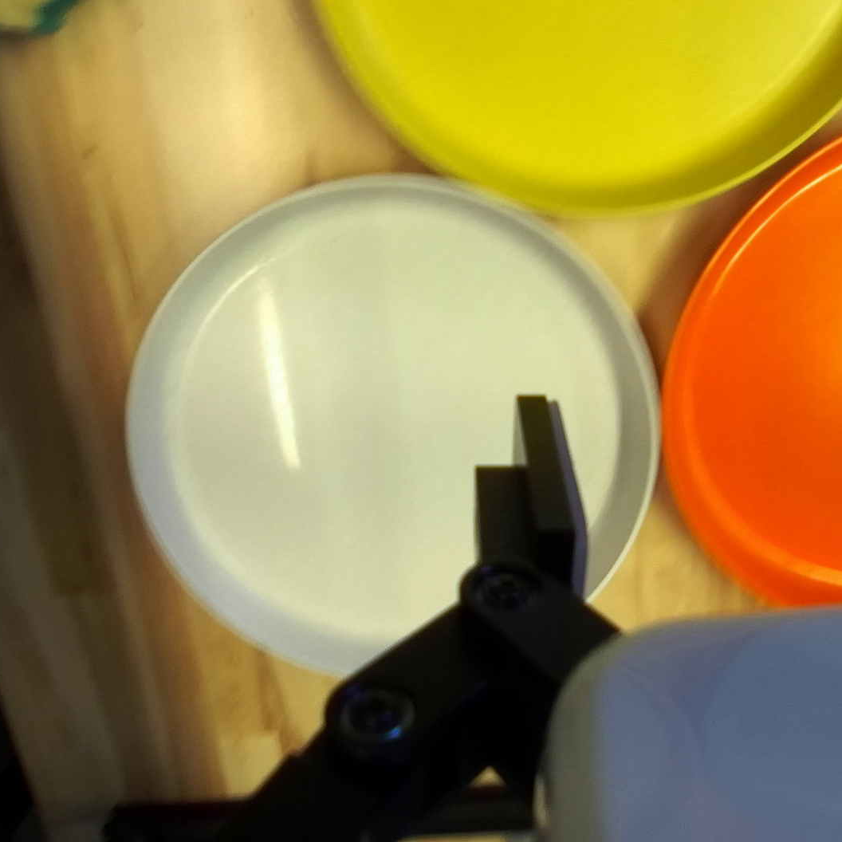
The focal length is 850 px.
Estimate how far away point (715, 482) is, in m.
0.423
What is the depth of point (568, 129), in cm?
36.8
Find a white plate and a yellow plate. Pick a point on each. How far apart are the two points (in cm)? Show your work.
White plate: at (387, 304), depth ≈ 39.9 cm
Yellow plate: at (600, 96), depth ≈ 36.4 cm
Offset in the image plane ≈ 12.5 cm
Depth offset = 39.9 − 36.4 = 3.5 cm
Total distance = √(offset in the image plane² + depth offset²) = √(12.5² + 3.5²) = 13.0 cm
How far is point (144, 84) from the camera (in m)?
0.371
